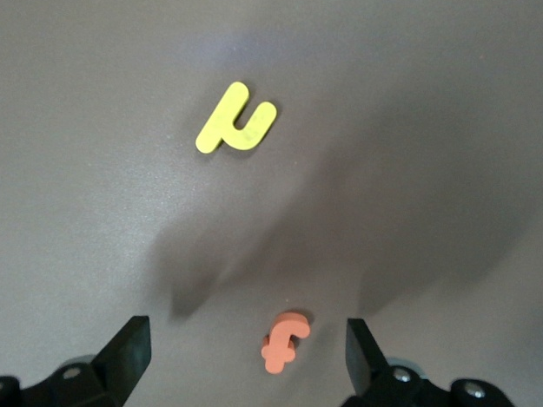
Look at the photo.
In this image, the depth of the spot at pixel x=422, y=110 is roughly 151 mm.
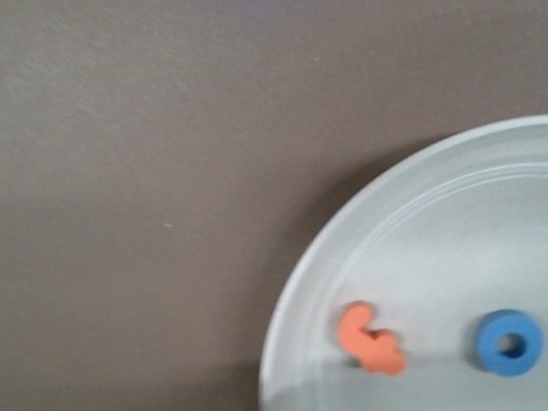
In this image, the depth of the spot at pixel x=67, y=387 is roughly 222 mm.
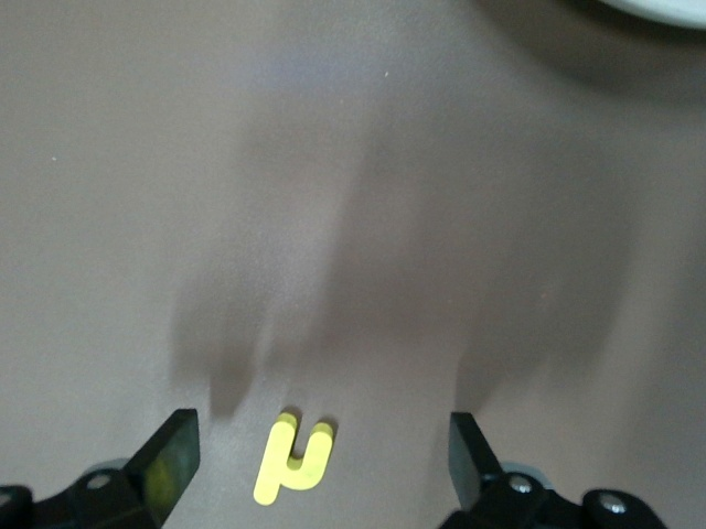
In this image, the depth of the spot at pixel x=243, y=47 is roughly 150 mm.
